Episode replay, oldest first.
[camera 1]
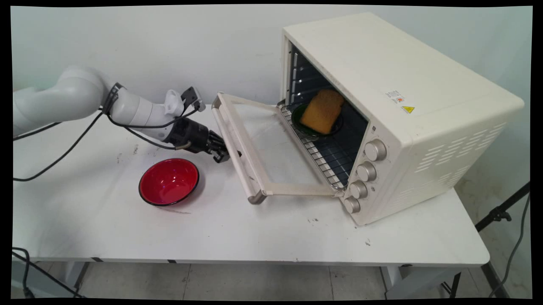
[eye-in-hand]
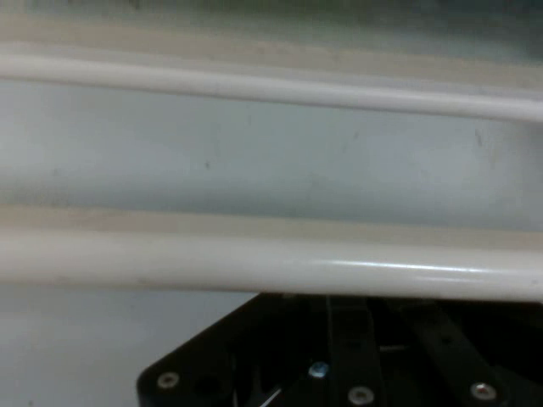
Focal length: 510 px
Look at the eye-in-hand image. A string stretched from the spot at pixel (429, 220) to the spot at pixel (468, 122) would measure 0.08 m.
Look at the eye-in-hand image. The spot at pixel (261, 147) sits 0.31 m from the camera.
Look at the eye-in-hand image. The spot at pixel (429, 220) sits 0.31 m from the camera.
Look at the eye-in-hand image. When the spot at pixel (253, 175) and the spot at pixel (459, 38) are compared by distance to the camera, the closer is the spot at pixel (253, 175).
